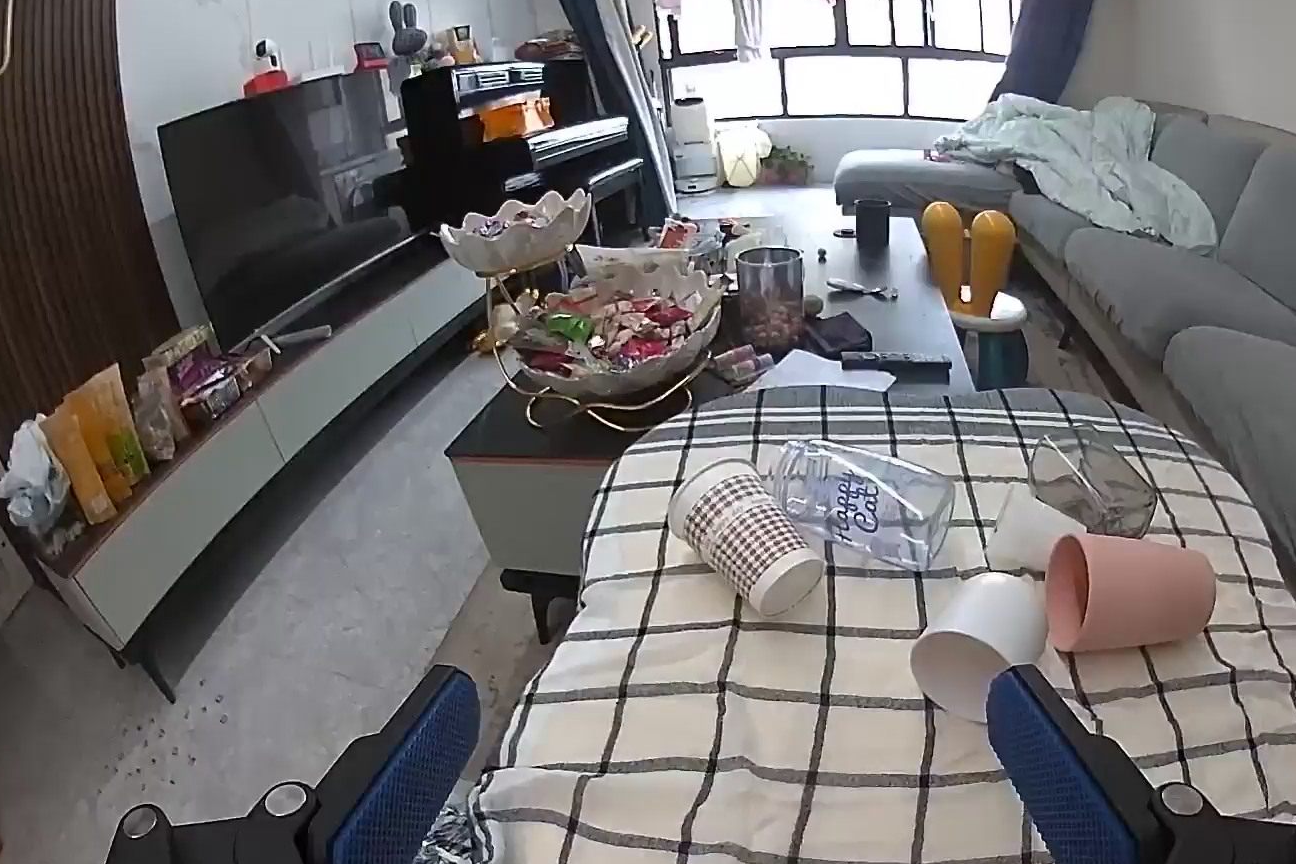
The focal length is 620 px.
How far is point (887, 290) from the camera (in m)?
1.10
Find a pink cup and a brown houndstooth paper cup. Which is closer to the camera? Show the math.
Pink cup: pixel (1131, 593), depth ≈ 29.9 cm
Brown houndstooth paper cup: pixel (746, 540), depth ≈ 37.4 cm
Compare the depths: 29.9 < 37.4
Closer: pink cup
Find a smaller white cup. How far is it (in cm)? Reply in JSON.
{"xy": [1031, 525], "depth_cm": 38.0}
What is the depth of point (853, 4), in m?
3.28
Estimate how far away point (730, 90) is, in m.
3.93
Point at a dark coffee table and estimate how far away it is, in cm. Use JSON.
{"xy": [901, 288], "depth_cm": 110.6}
